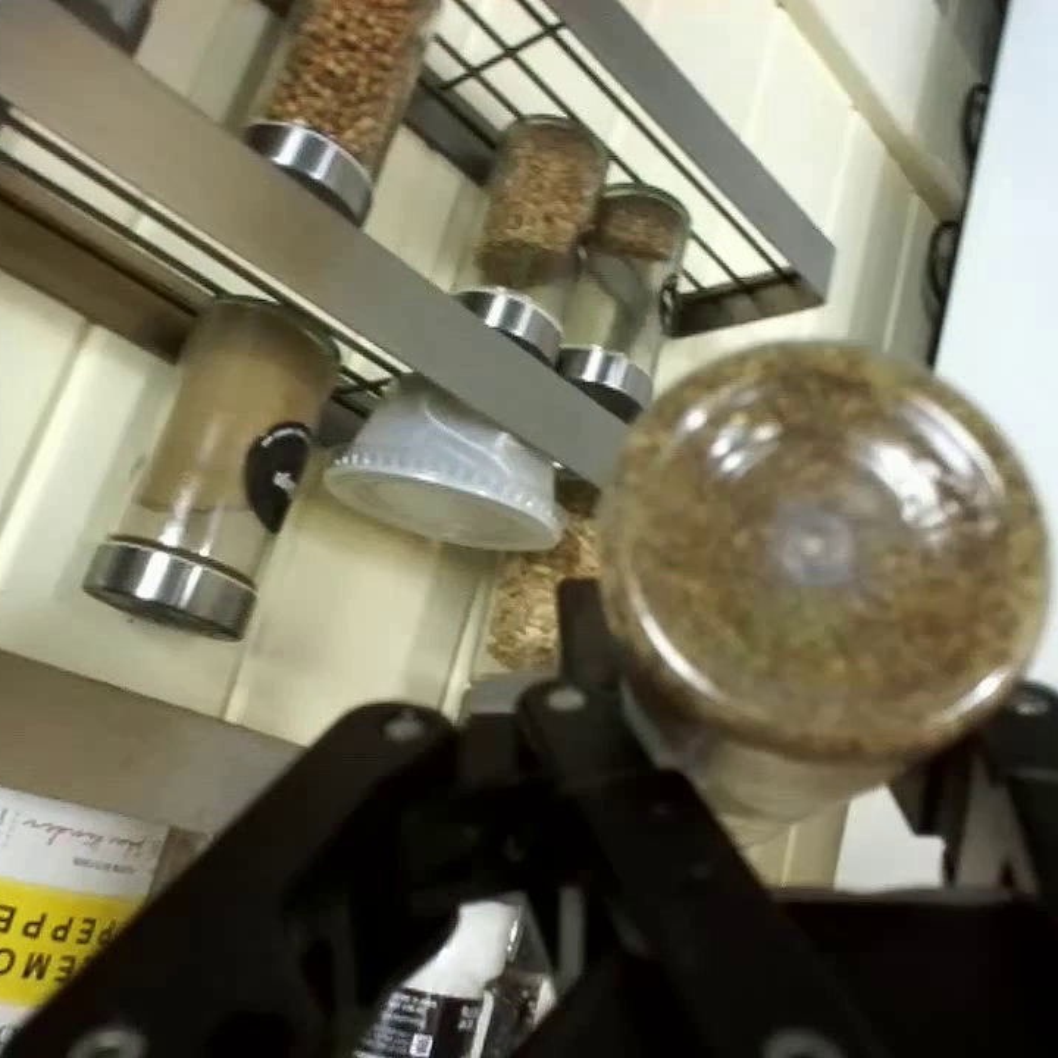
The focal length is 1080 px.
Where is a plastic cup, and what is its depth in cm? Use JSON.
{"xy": [447, 476], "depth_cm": 29.4}
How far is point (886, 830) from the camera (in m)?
0.513
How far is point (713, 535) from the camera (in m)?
0.111
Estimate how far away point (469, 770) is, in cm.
12.0
